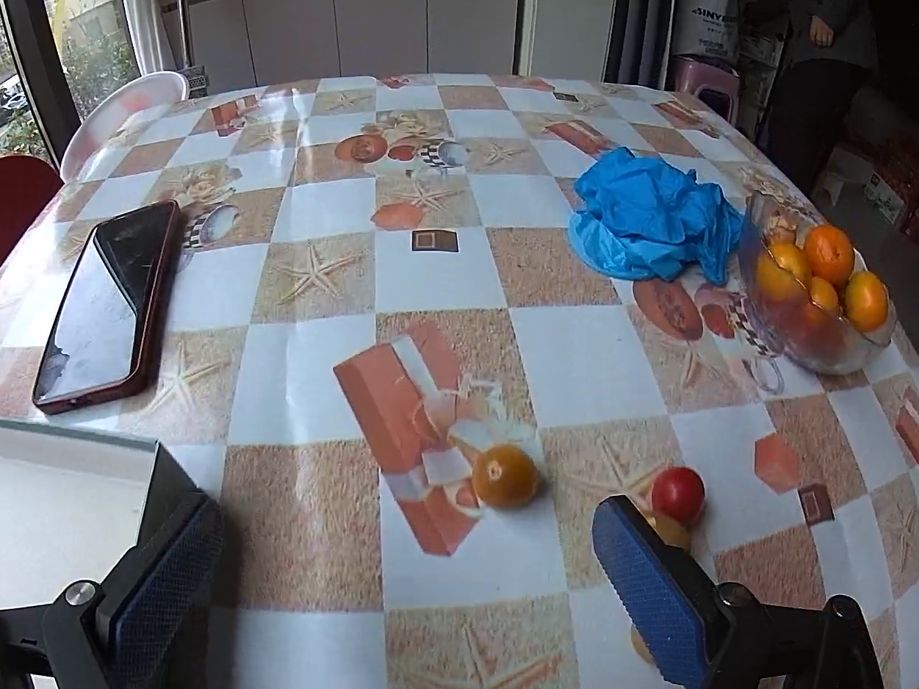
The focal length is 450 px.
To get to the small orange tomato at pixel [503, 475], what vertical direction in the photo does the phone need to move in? Down.
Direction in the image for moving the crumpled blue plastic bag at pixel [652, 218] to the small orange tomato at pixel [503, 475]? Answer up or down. Down.
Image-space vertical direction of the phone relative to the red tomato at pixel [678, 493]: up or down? Up.
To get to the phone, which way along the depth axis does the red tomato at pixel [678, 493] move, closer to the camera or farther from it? Farther.
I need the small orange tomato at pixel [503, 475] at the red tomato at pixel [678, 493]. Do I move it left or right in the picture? Right.
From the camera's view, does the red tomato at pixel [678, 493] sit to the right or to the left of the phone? Right.
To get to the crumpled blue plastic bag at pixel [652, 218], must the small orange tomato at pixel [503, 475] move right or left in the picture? Right.
